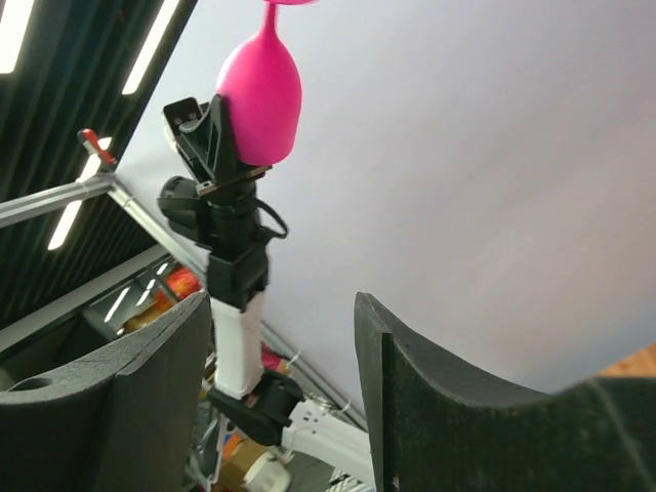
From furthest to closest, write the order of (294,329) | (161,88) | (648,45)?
(294,329)
(161,88)
(648,45)

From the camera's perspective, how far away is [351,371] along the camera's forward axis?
96.4 centimetres

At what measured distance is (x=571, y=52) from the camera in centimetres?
63.9

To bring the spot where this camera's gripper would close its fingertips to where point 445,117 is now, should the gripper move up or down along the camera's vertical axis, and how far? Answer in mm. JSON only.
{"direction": "up", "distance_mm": 226}

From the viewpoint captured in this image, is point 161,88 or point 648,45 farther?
point 161,88

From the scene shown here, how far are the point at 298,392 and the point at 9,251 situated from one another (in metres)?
3.339

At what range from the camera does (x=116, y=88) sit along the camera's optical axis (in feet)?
8.681

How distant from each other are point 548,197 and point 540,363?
0.309 metres

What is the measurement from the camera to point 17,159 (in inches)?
93.65

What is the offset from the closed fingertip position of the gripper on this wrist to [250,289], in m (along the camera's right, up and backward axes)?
(-0.082, -0.036, -0.402)

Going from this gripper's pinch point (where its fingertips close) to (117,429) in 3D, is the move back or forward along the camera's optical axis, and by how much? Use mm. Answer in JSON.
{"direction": "back", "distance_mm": 79}

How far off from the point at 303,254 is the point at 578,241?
0.481m

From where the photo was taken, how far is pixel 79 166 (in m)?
2.916

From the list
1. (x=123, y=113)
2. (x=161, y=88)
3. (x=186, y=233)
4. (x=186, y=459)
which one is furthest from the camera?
(x=123, y=113)

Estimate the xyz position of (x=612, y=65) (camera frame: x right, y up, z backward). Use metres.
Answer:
(0.393, 0.251, -0.630)

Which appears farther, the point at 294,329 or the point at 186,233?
the point at 294,329

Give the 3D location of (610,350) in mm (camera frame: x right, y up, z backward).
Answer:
(475, -175, -772)

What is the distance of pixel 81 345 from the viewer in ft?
14.255

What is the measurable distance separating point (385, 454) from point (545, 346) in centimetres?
81.6

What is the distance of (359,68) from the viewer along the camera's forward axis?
733mm

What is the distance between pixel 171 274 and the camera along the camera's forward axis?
15.738ft

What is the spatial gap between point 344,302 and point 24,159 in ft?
7.959

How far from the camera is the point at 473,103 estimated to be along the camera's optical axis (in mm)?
701

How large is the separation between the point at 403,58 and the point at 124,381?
72.7 cm

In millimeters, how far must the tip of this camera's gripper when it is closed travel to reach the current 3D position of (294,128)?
302

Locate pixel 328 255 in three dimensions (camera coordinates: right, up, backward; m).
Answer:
(0.000, -0.019, -0.879)

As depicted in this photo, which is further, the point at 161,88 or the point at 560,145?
the point at 161,88
